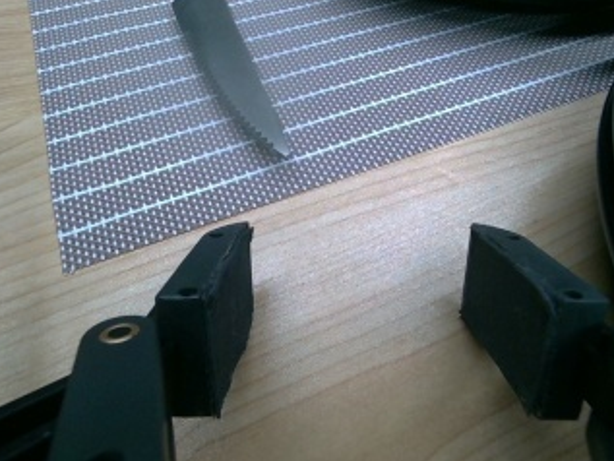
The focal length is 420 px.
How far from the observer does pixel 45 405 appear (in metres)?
0.062

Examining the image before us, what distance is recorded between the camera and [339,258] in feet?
0.372

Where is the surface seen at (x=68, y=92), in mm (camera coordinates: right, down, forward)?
(-84, -49, 149)

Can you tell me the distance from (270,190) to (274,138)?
0.016 metres

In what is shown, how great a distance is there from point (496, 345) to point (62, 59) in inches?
6.83

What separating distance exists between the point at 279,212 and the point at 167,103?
6.0 centimetres

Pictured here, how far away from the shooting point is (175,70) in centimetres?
15.4

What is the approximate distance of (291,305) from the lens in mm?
107

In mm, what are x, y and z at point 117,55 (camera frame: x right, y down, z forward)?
(-71, -66, 159)

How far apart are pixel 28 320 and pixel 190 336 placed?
6.4 centimetres

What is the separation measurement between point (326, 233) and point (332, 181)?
18 millimetres

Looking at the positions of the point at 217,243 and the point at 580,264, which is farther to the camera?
the point at 580,264

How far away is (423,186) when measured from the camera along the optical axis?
0.126 meters

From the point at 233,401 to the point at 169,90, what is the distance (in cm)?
10.8

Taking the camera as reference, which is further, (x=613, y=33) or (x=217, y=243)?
(x=613, y=33)

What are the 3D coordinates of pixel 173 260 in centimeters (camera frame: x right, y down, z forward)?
(-3.6, 0.8, 11.4)

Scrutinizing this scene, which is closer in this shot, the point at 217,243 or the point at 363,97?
the point at 217,243

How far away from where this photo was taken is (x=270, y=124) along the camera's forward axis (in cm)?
13.1

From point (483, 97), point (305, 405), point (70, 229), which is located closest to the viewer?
point (305, 405)

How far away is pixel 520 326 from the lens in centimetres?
7.1

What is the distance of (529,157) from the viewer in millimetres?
130

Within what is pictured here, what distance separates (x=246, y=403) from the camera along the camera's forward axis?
0.095 m

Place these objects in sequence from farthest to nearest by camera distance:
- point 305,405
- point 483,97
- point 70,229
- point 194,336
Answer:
point 483,97
point 70,229
point 305,405
point 194,336
